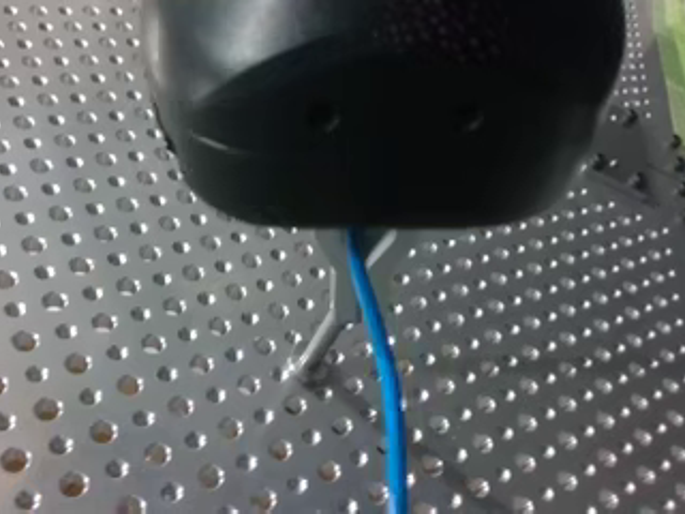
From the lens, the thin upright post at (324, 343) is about 249 millimeters away.
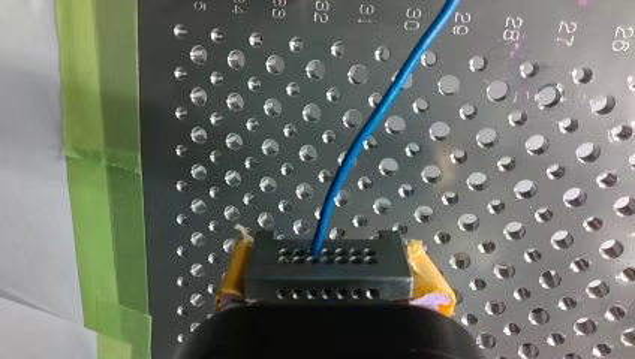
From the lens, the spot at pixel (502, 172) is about 199 millimeters away.
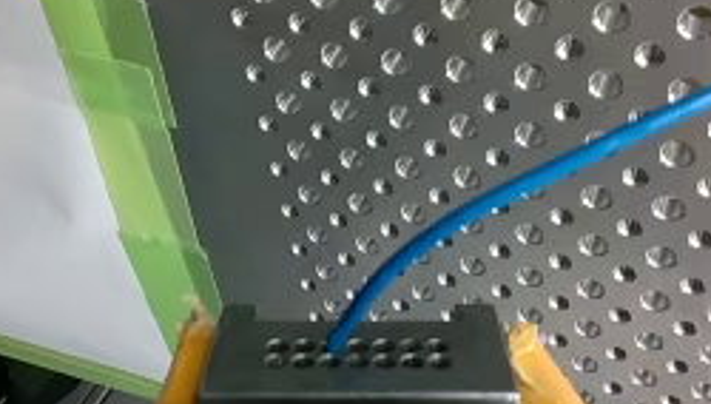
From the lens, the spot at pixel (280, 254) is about 340 millimeters away.
